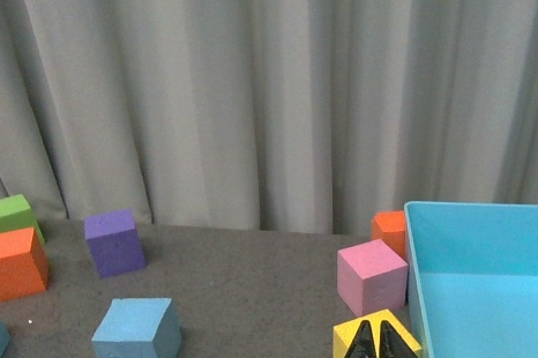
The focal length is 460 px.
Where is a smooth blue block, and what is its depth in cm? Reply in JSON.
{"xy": [135, 340], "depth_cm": 40.7}
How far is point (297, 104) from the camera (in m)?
0.61
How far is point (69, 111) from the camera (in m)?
0.60
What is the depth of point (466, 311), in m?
0.53
